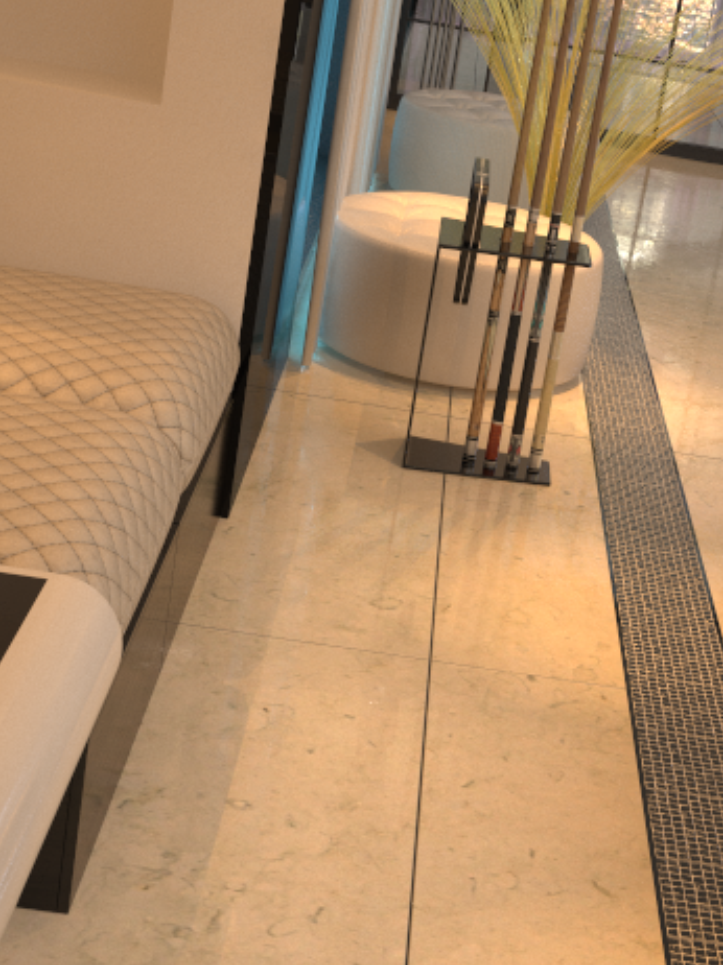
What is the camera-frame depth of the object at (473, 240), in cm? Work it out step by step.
Opposite edges: (485, 158), (460, 303)
Real size parallel to the image plane ≈ 31.4 cm
Size in pixels = sqrt((485 - 460)^2 + (303 - 158)^2) = 147 px
Focal length ≈ 1850 px
Distance = focal length * real size / size in pixels = 1850 * 31.4 / 147 = 395.2 cm
